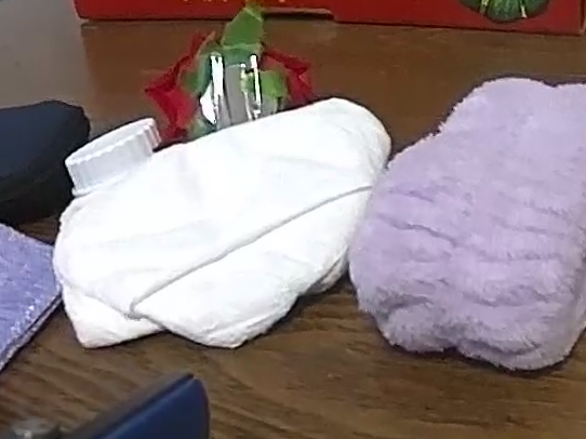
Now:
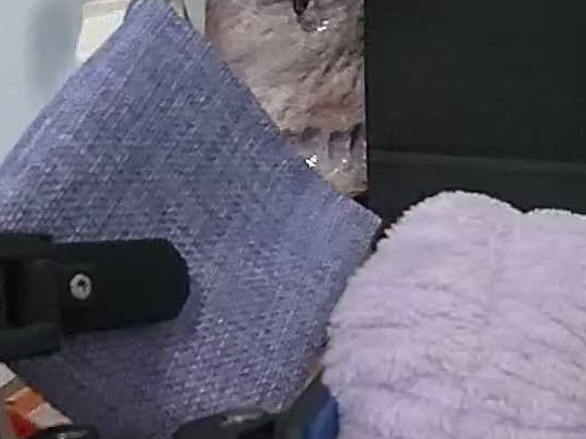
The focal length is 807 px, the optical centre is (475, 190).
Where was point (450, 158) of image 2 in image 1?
out of view
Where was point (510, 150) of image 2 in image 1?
out of view
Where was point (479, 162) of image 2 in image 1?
out of view
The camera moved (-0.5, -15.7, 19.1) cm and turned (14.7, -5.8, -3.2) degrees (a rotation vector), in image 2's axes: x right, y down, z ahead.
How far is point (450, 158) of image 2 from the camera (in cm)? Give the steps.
In image 1: out of view, so can't triangulate
Depth by eye ≈ 45.1 cm
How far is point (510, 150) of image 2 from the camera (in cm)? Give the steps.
In image 1: out of view, so can't triangulate
Depth by eye ≈ 43.5 cm
